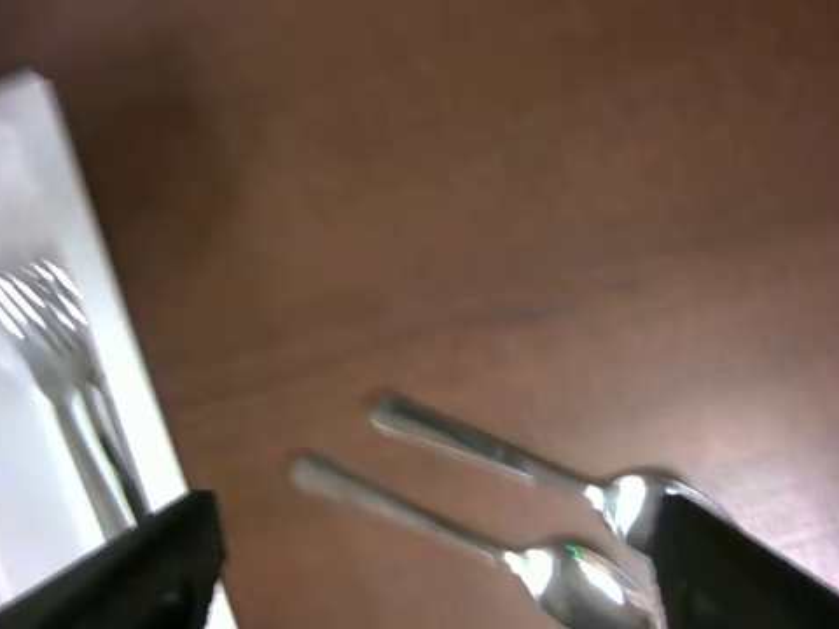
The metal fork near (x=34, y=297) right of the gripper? No
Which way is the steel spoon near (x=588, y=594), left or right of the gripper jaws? Right
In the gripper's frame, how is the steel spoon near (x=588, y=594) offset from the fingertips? Right 0.08m, down 0.18m, forward 0.13m
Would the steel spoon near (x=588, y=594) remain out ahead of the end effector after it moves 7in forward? No
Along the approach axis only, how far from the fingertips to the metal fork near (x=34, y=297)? ~0.19m
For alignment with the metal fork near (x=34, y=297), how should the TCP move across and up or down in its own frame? Left 0.20m, down 0.04m
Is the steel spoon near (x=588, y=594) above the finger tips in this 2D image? No
